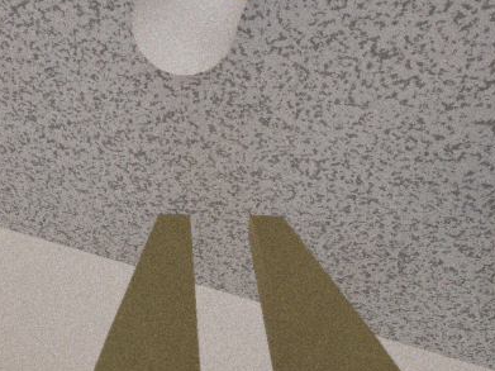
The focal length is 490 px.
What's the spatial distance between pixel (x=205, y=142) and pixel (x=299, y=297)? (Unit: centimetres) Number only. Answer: 12.8
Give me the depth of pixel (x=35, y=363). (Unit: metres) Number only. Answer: 2.283
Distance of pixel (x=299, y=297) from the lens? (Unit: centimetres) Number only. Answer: 7.7
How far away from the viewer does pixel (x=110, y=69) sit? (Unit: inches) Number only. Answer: 6.9
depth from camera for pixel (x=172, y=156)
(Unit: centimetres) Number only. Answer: 20.7
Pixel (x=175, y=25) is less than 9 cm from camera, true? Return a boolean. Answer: false
